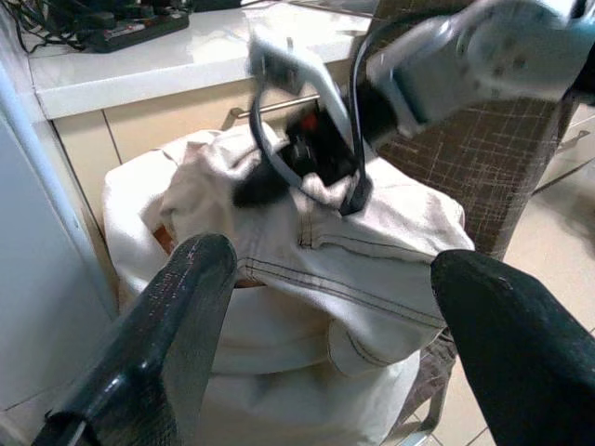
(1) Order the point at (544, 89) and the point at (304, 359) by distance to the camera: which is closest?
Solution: I'd say the point at (544, 89).
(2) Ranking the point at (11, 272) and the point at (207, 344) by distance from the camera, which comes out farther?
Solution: It's the point at (11, 272).
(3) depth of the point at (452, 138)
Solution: Maybe 54.2cm.
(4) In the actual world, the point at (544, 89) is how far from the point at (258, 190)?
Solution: 19.6cm
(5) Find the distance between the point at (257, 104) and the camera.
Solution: 23.4cm, roughly.
